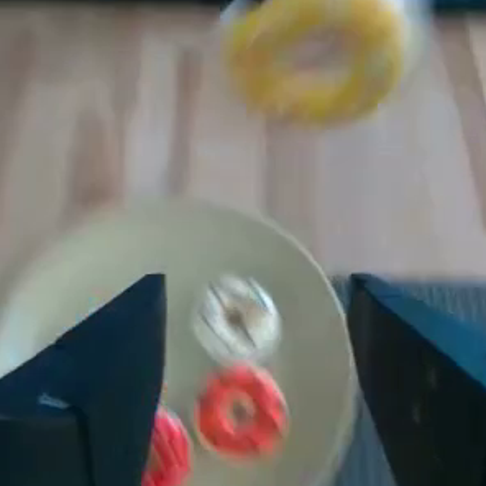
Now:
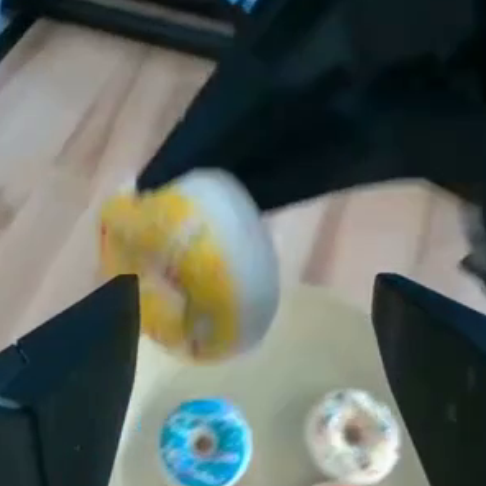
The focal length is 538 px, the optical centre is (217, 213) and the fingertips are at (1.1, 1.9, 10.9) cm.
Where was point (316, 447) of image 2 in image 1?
[203, 336]
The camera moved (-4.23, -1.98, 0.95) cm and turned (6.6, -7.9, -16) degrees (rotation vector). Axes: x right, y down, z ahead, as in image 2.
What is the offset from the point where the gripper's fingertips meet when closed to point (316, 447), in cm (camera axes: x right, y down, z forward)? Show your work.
Match in image 1: (203, 336)
Lens distortion: small
Corrected for the turn = (203, 336) rotated by (-6.6, 7.9, 16) degrees = (234, 404)
Shift in x = 234 − 316 = -82 px
Pixels from centre = 234 − 217 = 17 px
Depth = (focal length × move right − pixels from centre × move ahead) ÷ shift = (538 × (-4.23) − 17 × 0.95) ÷ (-82) = (-2275.74 − 16.15) ÷ (-82) = -2291.89 ÷ (-82) = 27.9 cm
Right of the camera = (x − centre x) × depth ÷ focal length = (316 − 217) × 27.9 ÷ 538 = 5.1 cm
Down from the camera = (y − centre y) × depth ÷ focal length = (447 − 213) × 27.9 ÷ 538 = 12.1 cm
Offset = (right, down, depth) − fingertips = (5.1, 12.1, 27.9) − (1.1, 1.9, 10.9) = (4.0, 10.2, 17.0) cm
Would the fingertips close on that exact spot? no
